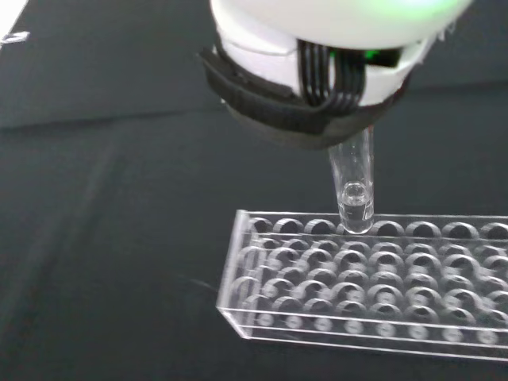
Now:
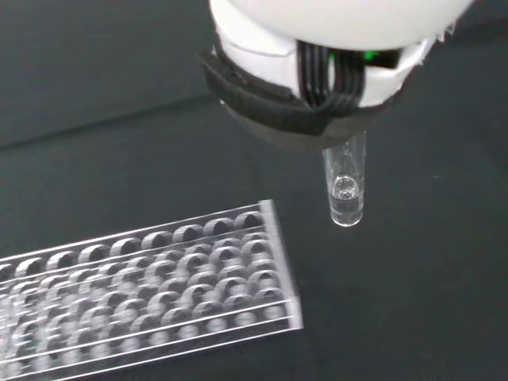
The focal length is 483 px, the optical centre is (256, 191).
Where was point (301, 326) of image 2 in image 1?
out of view
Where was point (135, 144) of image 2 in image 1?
[402, 114]
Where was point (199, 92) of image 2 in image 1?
[482, 68]
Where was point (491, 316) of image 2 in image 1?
out of view
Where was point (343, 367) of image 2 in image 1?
out of view
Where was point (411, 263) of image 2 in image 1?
out of view
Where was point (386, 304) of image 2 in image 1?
out of view
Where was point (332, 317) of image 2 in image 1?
out of view
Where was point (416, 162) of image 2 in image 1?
out of view
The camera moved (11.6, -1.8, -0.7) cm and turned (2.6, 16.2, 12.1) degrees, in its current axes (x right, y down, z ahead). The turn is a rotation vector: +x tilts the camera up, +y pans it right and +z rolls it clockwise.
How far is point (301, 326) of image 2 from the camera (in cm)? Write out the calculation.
Match in image 1: out of view, so can't triangulate
Estimated depth ≈ 39.4 cm
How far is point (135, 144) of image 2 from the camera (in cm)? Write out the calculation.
Match in image 1: (402, 114)
Lens distortion: small
Without the rotation = (402, 114) rotated by (-2.6, -16.2, -12.1) degrees = (246, 125)
Shift in x = 246 - 135 = 111 px
Pixels from centre = 246 - 256 = -10 px
Depth = (focal length × move right - pixels from centre × move ahead) / shift = (483 × 11.6 - (-10) × (-0.7)) / 111 = (5602.8 - 7) / 111 = 5595.8 / 111 = 50.4 cm
